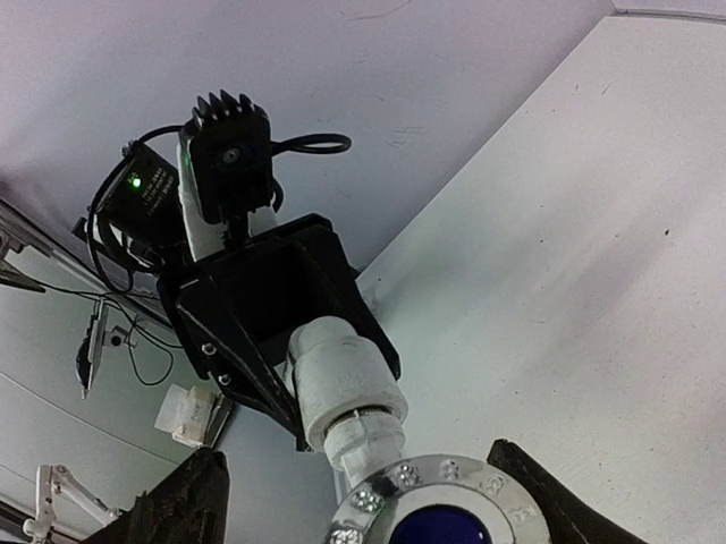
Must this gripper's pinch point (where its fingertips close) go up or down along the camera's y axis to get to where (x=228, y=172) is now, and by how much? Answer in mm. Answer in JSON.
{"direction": "up", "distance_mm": 92}

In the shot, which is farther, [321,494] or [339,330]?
[321,494]

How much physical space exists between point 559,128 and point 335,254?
0.460 meters

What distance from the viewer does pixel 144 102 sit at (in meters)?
0.525

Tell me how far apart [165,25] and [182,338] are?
21.42 inches

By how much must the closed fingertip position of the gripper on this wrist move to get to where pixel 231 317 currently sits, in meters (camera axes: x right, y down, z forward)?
(-0.055, -0.032, 0.066)

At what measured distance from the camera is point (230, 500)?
2.020 feet

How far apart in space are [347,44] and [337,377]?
55.5cm

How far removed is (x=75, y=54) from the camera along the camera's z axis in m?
0.457

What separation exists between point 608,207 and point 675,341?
0.173 m

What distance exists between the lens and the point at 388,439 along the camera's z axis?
115 mm

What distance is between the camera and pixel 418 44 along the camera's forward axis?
0.539 meters

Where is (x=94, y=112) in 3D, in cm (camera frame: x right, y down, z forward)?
(-43.4, -26.7, 51.5)

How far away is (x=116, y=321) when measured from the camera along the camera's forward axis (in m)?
0.773

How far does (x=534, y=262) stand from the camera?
405mm

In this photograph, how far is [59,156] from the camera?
1.762ft

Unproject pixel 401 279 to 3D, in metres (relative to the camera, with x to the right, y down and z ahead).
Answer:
(0.071, 0.010, 0.604)

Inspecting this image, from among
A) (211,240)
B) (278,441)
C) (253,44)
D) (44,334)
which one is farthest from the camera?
(44,334)

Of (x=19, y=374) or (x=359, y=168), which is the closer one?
(x=359, y=168)

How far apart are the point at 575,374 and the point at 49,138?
0.832m

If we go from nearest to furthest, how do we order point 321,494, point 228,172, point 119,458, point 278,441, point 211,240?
point 228,172 → point 211,240 → point 321,494 → point 278,441 → point 119,458

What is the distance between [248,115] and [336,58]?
483 millimetres

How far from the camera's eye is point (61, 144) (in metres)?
0.527

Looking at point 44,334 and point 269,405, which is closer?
point 269,405

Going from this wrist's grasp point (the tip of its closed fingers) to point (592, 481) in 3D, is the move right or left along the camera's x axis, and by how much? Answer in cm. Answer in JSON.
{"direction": "right", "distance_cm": 18.0}

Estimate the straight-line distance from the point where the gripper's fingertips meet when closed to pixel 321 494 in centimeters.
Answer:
42.8

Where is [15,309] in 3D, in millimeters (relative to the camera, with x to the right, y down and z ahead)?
(-1258, 137, 1065)
